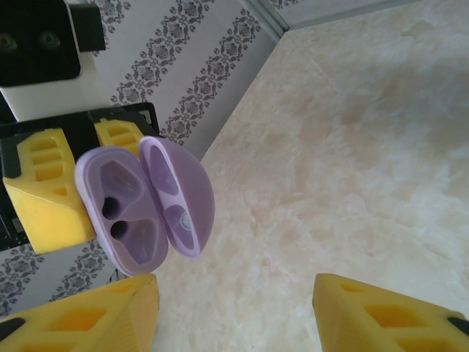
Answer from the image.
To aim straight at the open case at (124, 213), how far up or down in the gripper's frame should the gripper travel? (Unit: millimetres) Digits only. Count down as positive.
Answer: -18
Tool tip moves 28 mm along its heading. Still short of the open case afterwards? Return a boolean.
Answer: false
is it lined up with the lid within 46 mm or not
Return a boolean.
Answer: true
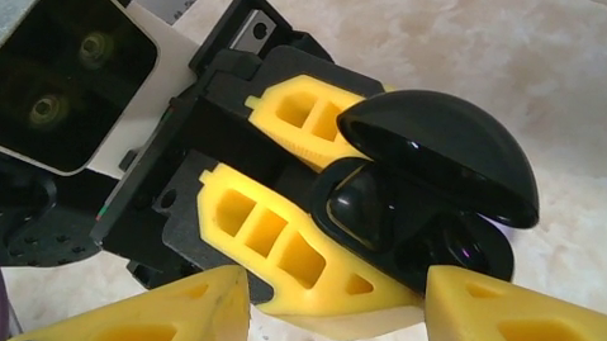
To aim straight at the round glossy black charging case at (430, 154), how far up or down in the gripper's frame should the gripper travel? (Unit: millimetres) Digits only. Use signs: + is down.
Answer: -20
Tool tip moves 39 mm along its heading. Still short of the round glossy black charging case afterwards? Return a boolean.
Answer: false
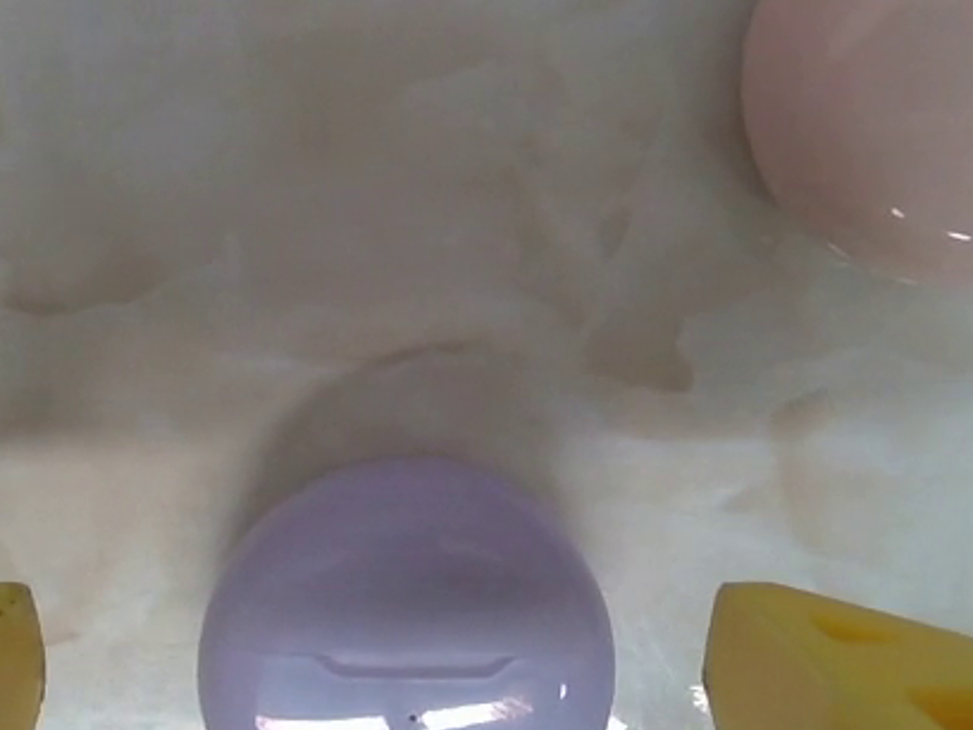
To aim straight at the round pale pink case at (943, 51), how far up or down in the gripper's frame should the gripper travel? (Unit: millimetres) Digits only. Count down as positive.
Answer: -51
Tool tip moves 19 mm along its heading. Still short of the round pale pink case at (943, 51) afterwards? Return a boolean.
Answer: true
